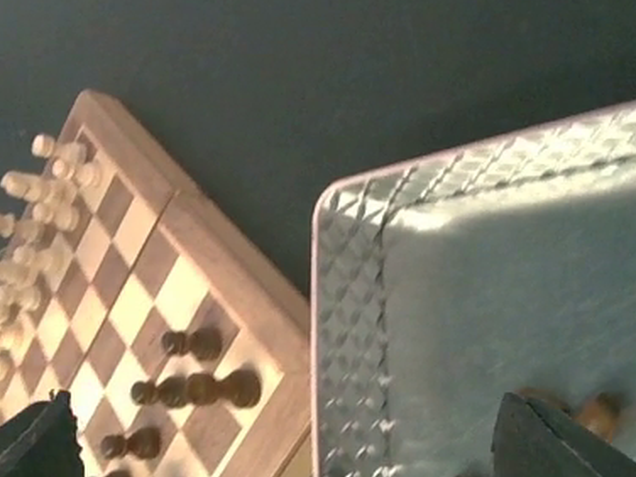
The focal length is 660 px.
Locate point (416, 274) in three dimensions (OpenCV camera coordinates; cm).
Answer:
(3.9, 1.4, 27.1)

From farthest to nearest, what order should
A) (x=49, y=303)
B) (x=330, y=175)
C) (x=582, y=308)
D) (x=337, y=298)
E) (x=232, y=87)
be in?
(x=49, y=303)
(x=232, y=87)
(x=330, y=175)
(x=337, y=298)
(x=582, y=308)

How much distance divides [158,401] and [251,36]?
203 millimetres

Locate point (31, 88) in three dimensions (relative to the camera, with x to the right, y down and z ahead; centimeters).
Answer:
(-24.7, -12.9, 54.7)

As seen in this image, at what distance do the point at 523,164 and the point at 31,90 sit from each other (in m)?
0.461

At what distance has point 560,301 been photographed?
23.4 cm

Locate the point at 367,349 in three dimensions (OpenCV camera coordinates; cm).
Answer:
(1.9, 4.3, 26.5)

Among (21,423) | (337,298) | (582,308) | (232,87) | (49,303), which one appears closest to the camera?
(21,423)

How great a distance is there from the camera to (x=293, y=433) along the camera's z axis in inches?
10.68

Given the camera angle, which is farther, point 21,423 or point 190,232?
point 190,232

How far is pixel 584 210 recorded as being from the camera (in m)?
0.234

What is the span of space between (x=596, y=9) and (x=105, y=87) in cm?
33.7

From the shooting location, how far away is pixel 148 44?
0.437 m

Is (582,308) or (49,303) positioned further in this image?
(49,303)

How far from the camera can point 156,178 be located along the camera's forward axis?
1.178 ft

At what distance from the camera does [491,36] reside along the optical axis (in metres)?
0.270

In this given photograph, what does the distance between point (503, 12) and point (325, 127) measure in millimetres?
95

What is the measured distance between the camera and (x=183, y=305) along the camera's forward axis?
0.328 meters

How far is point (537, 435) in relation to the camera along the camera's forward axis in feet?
0.271

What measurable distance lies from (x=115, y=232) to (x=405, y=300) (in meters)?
0.187

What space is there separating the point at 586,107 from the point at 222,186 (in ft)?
0.630

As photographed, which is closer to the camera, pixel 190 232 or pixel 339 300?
pixel 339 300

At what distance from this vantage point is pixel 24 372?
0.420 metres
